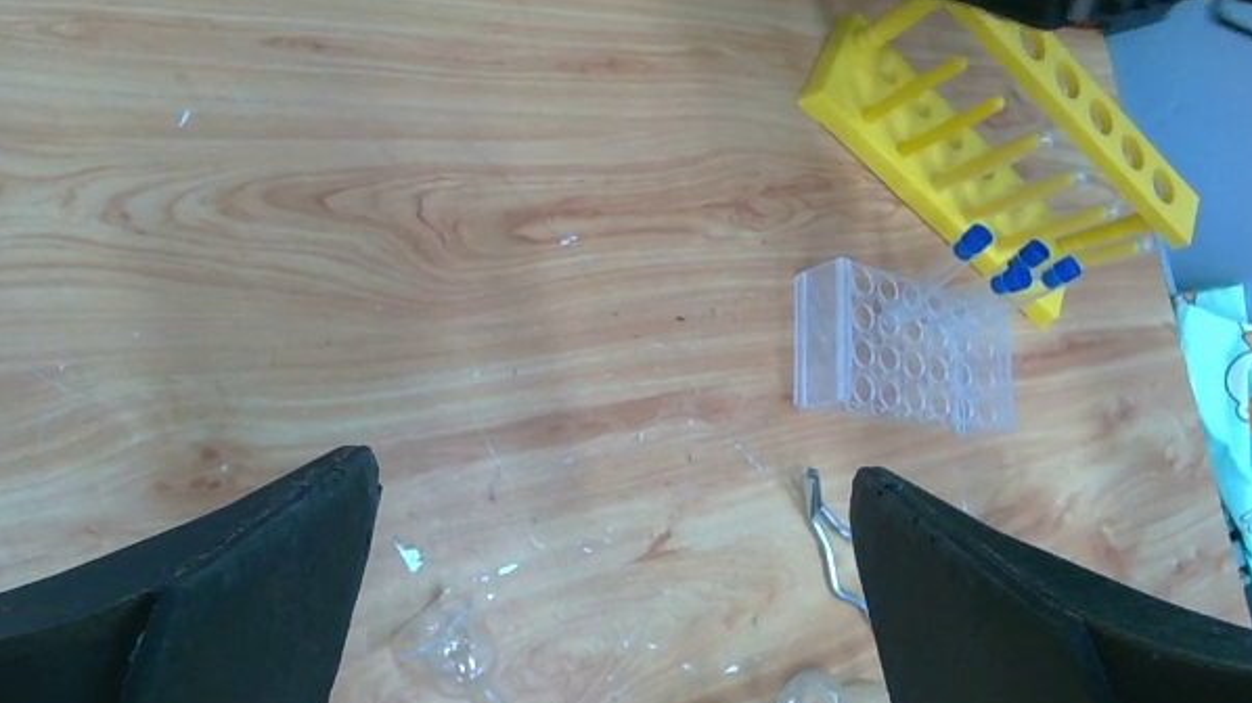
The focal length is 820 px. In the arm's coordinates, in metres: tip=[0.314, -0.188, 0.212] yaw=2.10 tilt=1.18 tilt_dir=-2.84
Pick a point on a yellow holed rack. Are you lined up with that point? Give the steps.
Yellow holed rack: at (886, 109)
Going straight down, the gripper lands at: (373, 527)
Gap right in the picture ≈ 0.267 m
Gap up in the picture ≈ 0.252 m
Picture right, in the arm's axes = (cos(yaw), sin(yaw)) = (cos(2.10), sin(2.10)) = (-0.505, 0.863)
Picture up, in the arm's axes = (-sin(yaw), cos(yaw)) = (-0.863, -0.505)
Move = gap right × picture right + gap up × picture up = 0.267 × (-0.505, 0.863) + 0.252 × (-0.863, -0.505) = (-0.352, 0.103) m
Goal = tip + move = (0.314, -0.188) + (-0.352, 0.103) = (-0.038, -0.085) m
Distance to move = √((-0.352)² + 0.103²) = 0.367 m
Lined up (within 0.02 m)? 0.367 ≥ 0.02, so no
